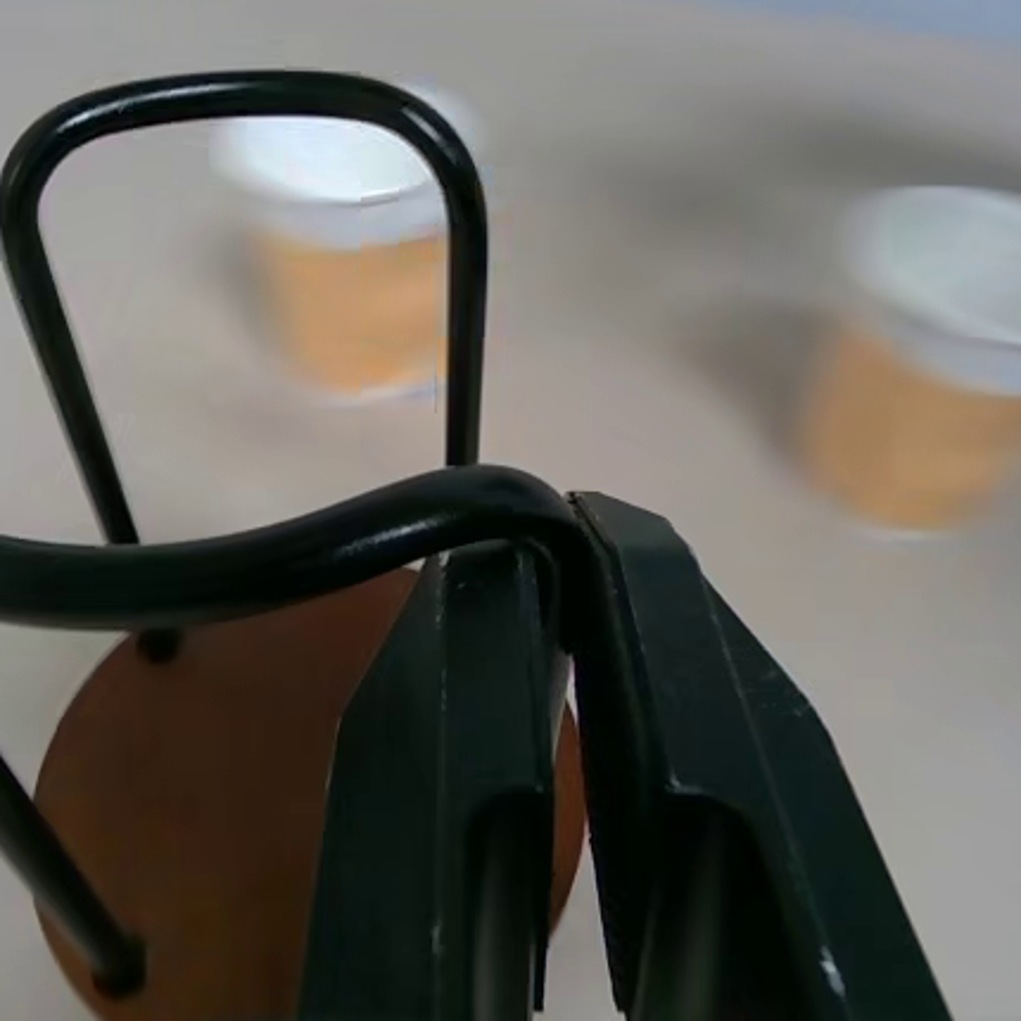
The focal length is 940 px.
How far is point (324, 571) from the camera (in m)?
0.069
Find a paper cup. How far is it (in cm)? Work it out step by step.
Pixel: (915, 404)
Edges: (935, 528), (1015, 196)
Span in pixels = √((1015 − 935)² + (528 − 196)²) = 342 px
True span ≈ 9.8 cm
Distance from the camera = focal length × true span / span in pixels = 940 × 9.8 / 342 = 26.9 cm
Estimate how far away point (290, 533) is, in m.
0.070
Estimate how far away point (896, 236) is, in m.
0.261
